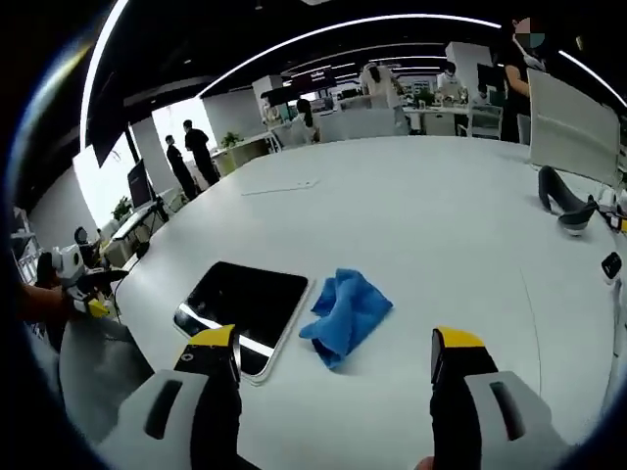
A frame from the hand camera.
What's the distance to the spot at pixel column 266, row 81 from the camera position in cm? Answer in JSON.
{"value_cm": 447.3}
What's the distance to the spot at pixel column 277, row 333 from the camera position in cm? Answer in JSON.
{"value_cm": 22.6}
What's the distance to the spot at pixel column 284, row 378 from the camera position in cm? Answer in JSON.
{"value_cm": 18.3}
What's the distance to the spot at pixel column 419, row 366 from the camera position in cm? Answer in JSON.
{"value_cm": 16.0}
What's the distance to the spot at pixel column 393, row 102 from the camera position in cm? Answer in JSON.
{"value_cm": 156.6}
What's the distance to the spot at pixel column 342, row 392 from the camera position in cm? Answer in JSON.
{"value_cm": 16.1}
How far is the spot at pixel column 211, row 352 away from the spot at pixel column 419, row 366 in cm? Answer in JSON.
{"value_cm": 18.7}
